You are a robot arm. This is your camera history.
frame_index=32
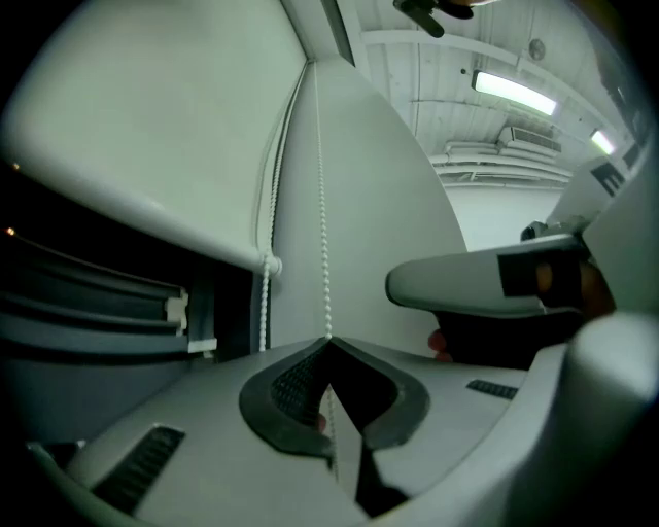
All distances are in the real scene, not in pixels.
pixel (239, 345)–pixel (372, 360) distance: 0.152 m
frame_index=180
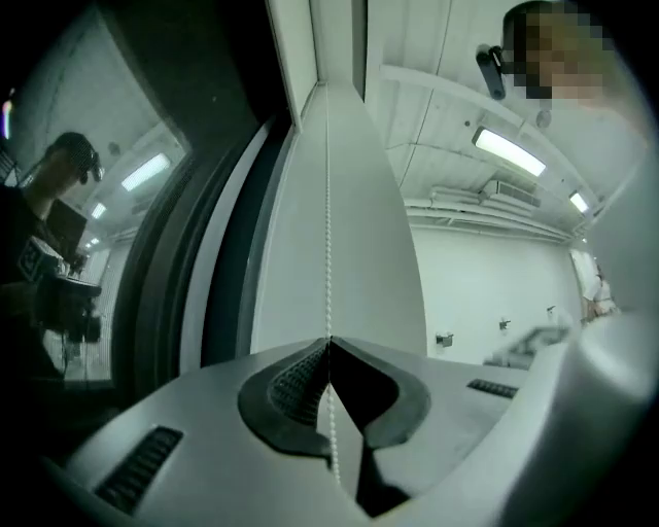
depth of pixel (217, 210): 0.175 m
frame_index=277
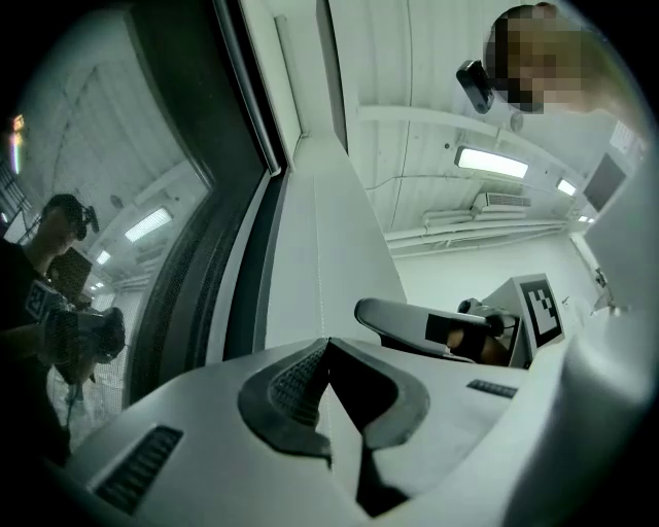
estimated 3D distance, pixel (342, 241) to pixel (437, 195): 2.000 m
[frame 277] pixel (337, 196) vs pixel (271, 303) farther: pixel (337, 196)
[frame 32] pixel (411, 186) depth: 0.181 m
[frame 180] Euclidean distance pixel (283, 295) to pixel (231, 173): 0.202 m
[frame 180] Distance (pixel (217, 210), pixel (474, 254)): 2.852 m
